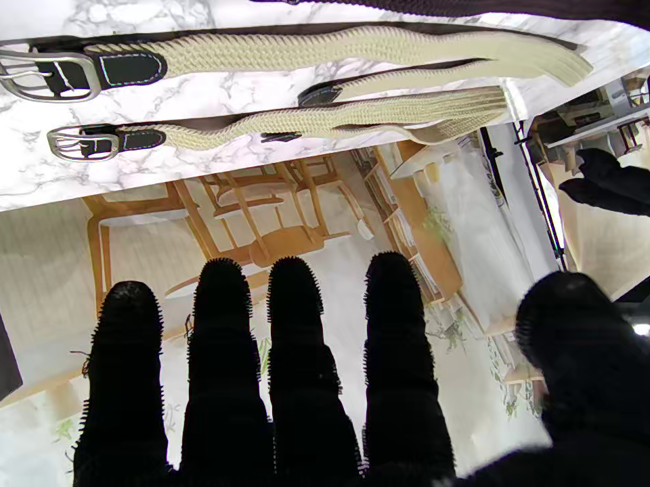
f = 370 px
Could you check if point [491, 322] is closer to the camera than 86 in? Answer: Yes.
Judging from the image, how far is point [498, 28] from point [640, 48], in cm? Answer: 39.0 cm.
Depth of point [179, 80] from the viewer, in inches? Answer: 9.0 in.
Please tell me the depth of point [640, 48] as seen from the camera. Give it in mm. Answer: 545 mm.
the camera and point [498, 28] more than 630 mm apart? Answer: No.
